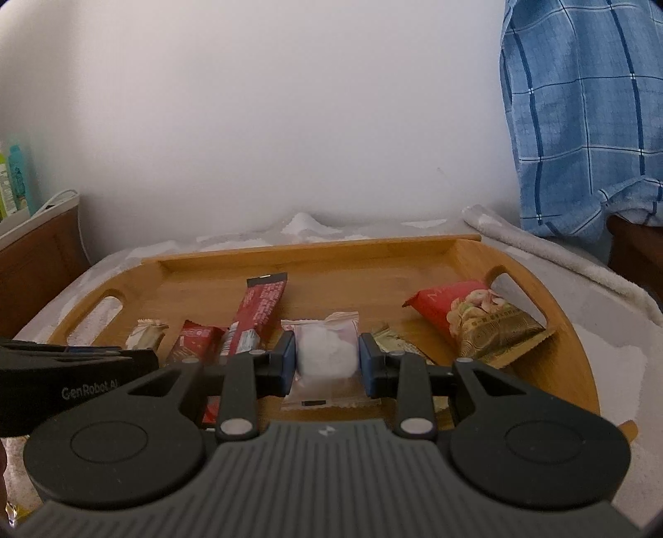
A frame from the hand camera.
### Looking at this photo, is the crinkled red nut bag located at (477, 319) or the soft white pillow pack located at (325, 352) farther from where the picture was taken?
The crinkled red nut bag

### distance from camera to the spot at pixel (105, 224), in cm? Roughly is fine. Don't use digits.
Fifty-two centimetres

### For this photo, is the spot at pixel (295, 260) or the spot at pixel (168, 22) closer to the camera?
The spot at pixel (295, 260)

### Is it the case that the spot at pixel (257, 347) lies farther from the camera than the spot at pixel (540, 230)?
No

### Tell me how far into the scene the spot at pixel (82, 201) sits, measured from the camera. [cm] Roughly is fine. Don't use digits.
Fifty centimetres

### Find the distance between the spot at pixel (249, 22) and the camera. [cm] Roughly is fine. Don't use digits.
Thirty-six centimetres

